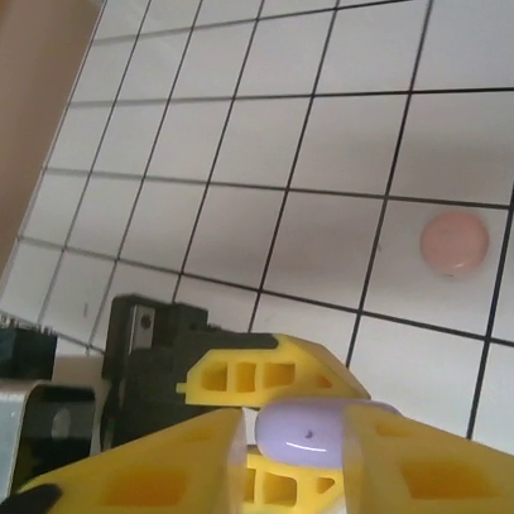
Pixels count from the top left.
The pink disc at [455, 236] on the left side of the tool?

no

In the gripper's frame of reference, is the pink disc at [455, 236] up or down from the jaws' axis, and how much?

down 8.5 cm

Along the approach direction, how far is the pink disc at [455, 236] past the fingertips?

26.6 cm

